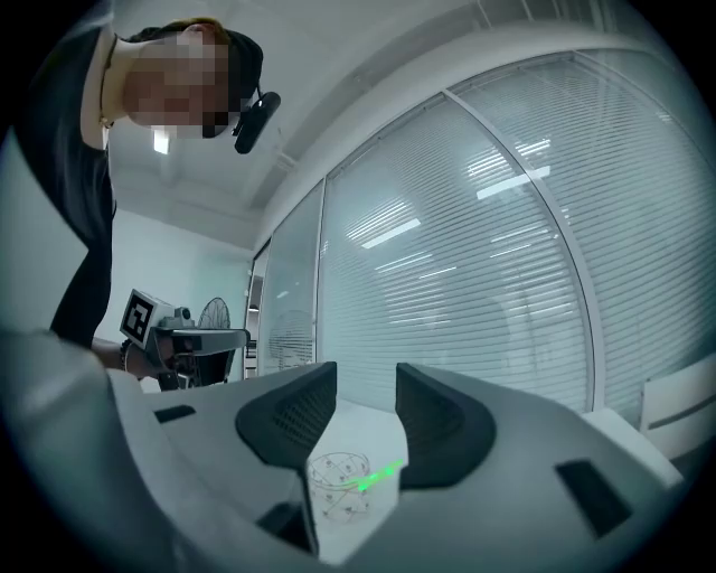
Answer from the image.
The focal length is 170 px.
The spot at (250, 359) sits 2059 mm from the camera.
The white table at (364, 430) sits 506 mm from the camera.
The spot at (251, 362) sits 2056 mm from the camera.
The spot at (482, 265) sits 449 mm from the camera.
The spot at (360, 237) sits 845 mm from the camera.
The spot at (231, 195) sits 2347 mm from the camera.
